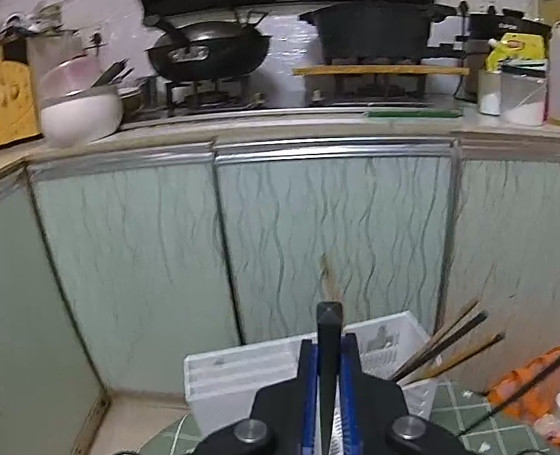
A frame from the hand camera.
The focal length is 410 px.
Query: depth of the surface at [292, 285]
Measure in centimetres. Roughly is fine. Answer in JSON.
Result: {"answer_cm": 83}
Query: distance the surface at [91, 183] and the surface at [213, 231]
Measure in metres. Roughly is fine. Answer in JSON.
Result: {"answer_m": 0.28}
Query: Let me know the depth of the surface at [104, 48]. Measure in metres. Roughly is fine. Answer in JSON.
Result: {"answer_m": 1.20}
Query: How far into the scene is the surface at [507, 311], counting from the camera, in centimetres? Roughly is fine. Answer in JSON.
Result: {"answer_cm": 80}
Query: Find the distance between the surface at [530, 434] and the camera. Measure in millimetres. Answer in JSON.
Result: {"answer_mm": 413}
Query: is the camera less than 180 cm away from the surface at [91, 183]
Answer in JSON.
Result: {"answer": true}
